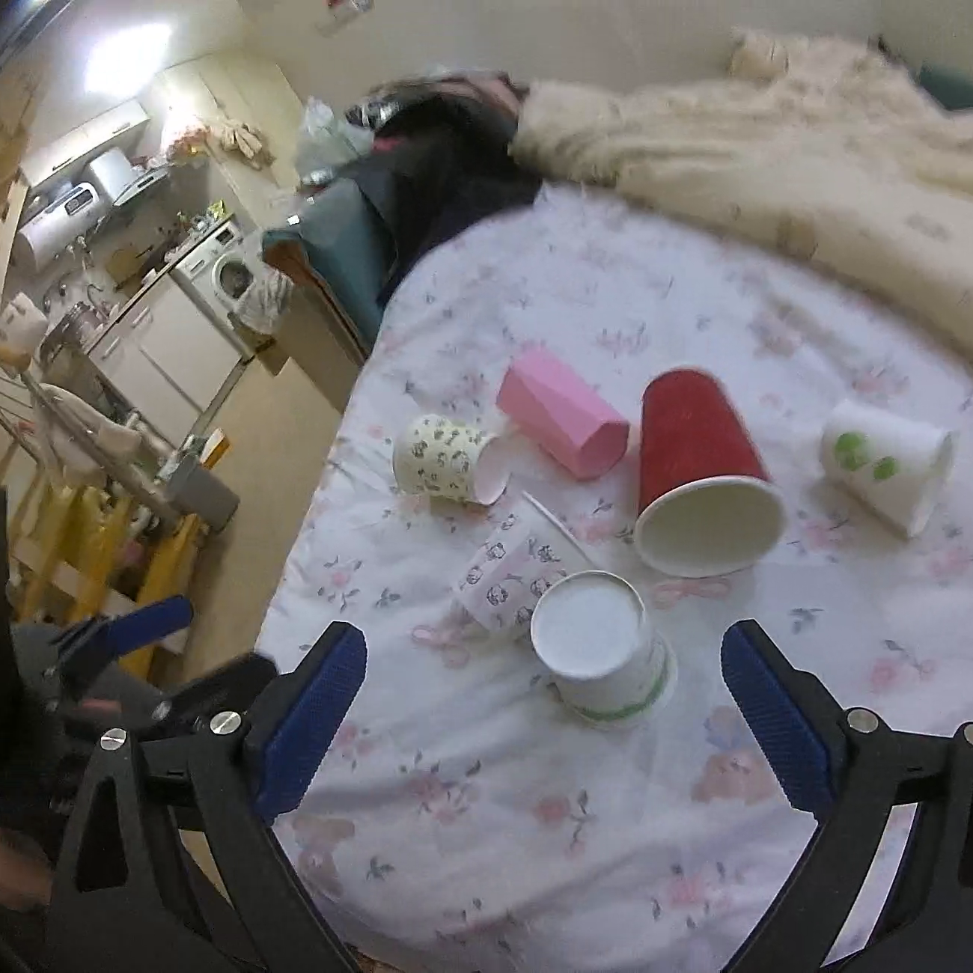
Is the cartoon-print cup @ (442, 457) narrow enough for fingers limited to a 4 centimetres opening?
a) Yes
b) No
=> b
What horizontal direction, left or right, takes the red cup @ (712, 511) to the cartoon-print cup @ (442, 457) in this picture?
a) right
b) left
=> b
